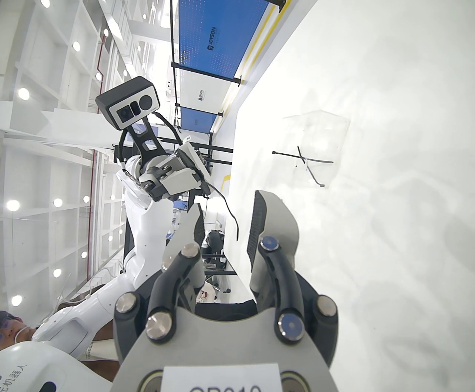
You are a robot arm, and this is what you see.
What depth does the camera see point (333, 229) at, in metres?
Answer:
0.221 m.
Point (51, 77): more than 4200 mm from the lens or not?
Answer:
No.
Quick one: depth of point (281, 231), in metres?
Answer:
0.090 m.
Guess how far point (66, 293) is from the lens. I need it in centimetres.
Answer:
353.5 cm.
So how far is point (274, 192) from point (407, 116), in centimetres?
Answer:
26.0 cm.
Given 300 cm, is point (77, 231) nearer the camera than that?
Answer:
No.
